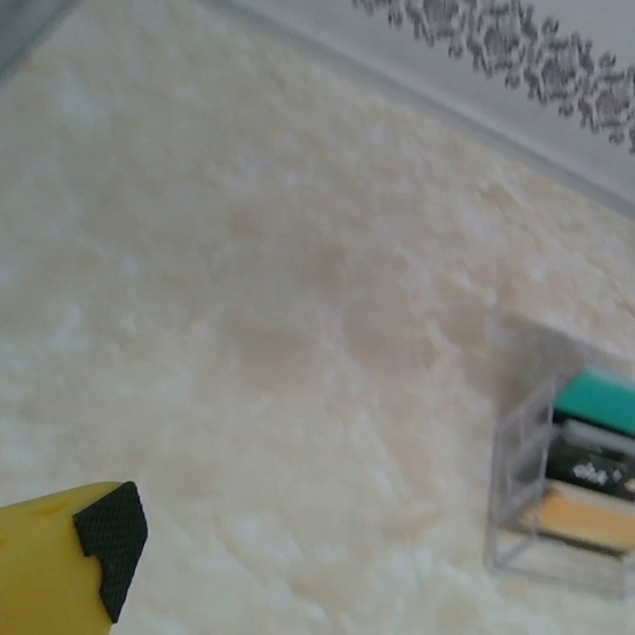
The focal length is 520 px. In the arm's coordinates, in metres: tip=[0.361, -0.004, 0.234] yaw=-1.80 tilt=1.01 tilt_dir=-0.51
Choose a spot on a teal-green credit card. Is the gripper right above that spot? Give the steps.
Teal-green credit card: at (603, 397)
Where the gripper would land: (229, 569)
Error right in the picture ≈ 0.202 m
Error up in the picture ≈ 0.098 m
Picture right, in the arm's axes = (cos(yaw), sin(yaw)) = (cos(-1.80), sin(-1.80)) = (-0.227, -0.974)
Picture up, in the arm's axes = (-sin(yaw), cos(yaw)) = (0.974, -0.227)
Move = error right × picture right + error up × picture up = 0.202 × (-0.227, -0.974) + 0.098 × (0.974, -0.227) = (0.050, -0.219) m
Goal = tip + move = (0.361, -0.004) + (0.050, -0.219) = (0.411, -0.223) m
Distance to move = √(0.050² + (-0.219)²) = 0.225 m
Lined up (within 0.02 m)? 0.225 ≥ 0.02, so no
